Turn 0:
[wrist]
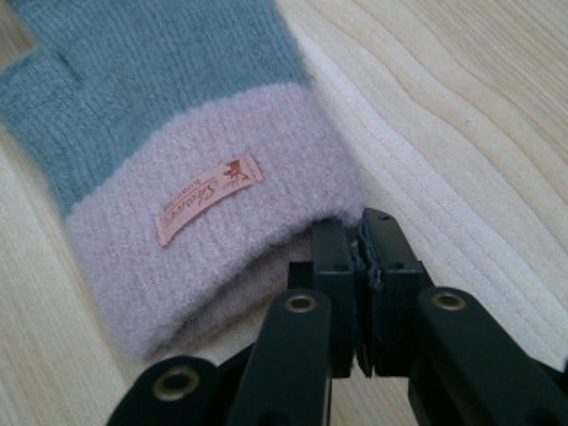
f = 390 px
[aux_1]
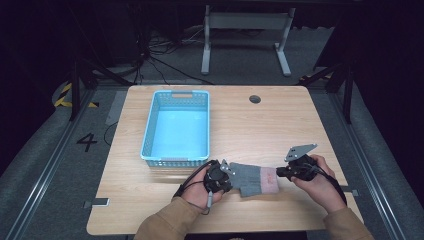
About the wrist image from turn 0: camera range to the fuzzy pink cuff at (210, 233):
11.4 cm
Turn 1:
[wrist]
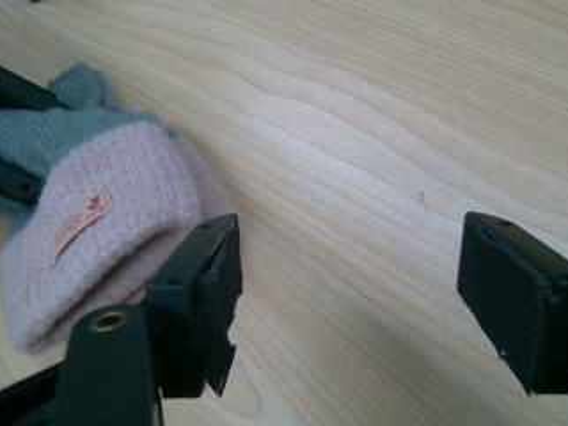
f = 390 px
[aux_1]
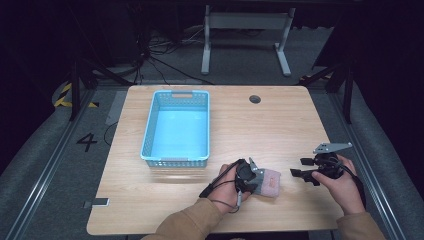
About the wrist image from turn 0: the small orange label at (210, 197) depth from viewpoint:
11.7 cm
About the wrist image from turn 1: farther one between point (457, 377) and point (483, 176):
point (483, 176)
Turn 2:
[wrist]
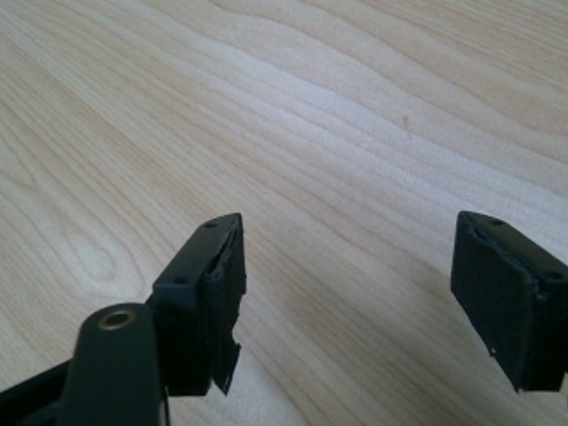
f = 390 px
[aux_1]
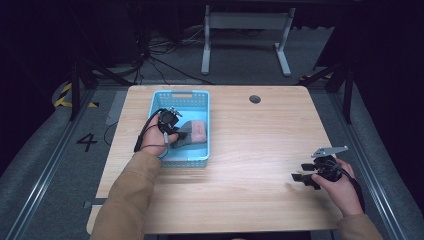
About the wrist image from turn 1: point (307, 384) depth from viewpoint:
13.6 cm
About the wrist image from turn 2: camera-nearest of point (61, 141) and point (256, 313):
point (256, 313)
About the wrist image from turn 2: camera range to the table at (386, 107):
13.7 cm
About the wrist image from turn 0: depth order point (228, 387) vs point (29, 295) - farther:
point (29, 295)
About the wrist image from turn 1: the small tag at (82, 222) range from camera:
13.9 cm
